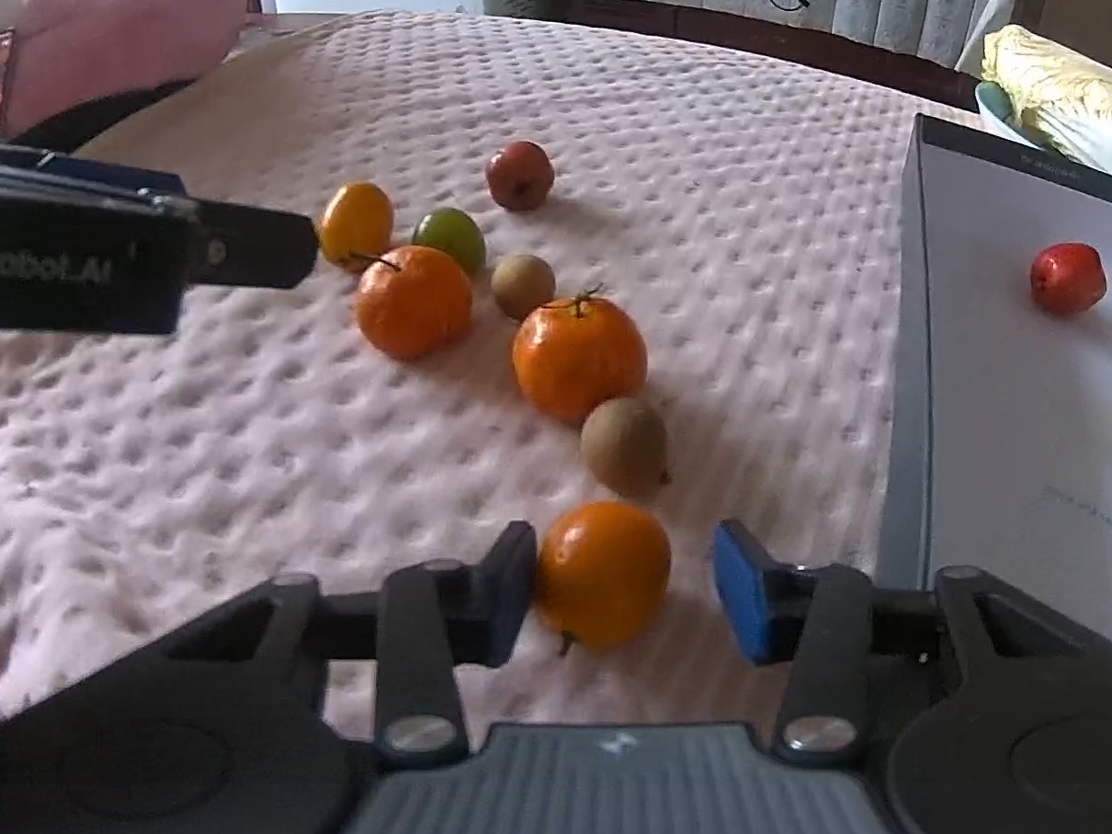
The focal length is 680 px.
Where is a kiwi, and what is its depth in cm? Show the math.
Position in the image: (626, 445)
Edges: (580, 450), (668, 448)
Size in pixels = √((668 - 580)² + (450 - 448)²) = 88 px
Physical size ≈ 2.4 cm
Depth = focal length × physical size / size in pixels = 680 × 2.4 / 88 = 18.5 cm
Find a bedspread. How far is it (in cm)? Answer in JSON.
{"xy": [704, 109], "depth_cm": 40.6}
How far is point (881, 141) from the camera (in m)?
0.393
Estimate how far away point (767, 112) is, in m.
0.411
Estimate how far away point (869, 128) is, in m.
0.405
